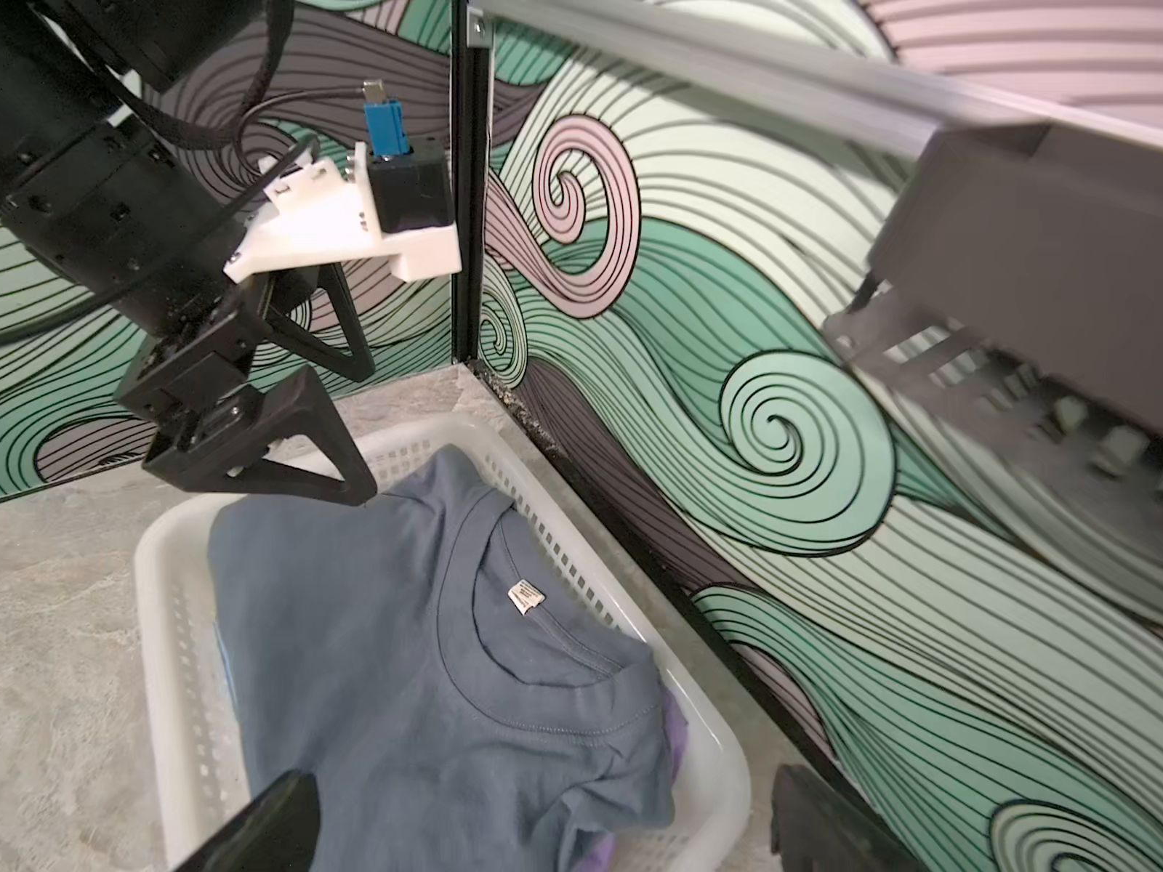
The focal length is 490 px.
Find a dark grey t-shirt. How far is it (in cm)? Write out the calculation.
Position in the image: (470, 721)
Edges: (237, 713), (626, 636)
Size in the image = √((626 − 237)² + (713 − 636)²) = 397 px
True size ≈ 27.1 cm
Distance = focal length × true size / size in the image = 490 × 27.1 / 397 = 33.4 cm
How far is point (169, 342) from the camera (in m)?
0.192
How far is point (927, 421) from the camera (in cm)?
29.2
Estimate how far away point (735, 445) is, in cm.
40.6
